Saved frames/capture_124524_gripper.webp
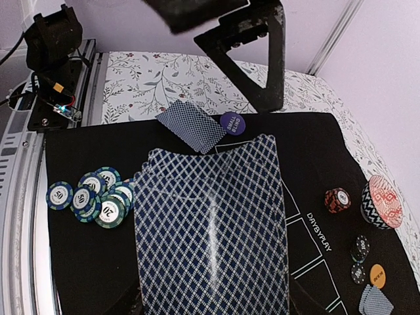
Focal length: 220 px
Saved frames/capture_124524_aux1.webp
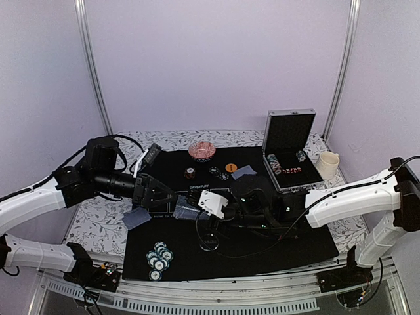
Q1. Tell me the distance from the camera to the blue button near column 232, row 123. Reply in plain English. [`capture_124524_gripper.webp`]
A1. The blue button near column 232, row 123 appears at a camera distance of 38.1 centimeters.

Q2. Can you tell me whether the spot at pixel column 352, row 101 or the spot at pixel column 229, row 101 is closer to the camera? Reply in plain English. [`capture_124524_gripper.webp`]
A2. Between the spot at pixel column 352, row 101 and the spot at pixel column 229, row 101, the one more in the foreground is the spot at pixel column 229, row 101.

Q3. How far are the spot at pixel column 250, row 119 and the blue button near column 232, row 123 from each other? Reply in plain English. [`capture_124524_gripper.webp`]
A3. Measured in 3D, the distance from the spot at pixel column 250, row 119 to the blue button near column 232, row 123 is 4.7 centimeters.

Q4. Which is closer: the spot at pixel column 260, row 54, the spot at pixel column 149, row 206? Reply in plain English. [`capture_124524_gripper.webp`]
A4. Between the spot at pixel column 149, row 206 and the spot at pixel column 260, row 54, the nearer to the camera turns out to be the spot at pixel column 149, row 206.

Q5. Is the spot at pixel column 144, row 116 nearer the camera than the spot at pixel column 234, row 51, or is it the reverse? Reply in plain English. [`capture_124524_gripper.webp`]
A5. Of the spot at pixel column 144, row 116 and the spot at pixel column 234, row 51, the lower depth value goes to the spot at pixel column 144, row 116.

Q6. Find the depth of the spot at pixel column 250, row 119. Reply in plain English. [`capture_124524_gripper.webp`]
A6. The spot at pixel column 250, row 119 lies at roughly 40.8 centimeters from the camera.

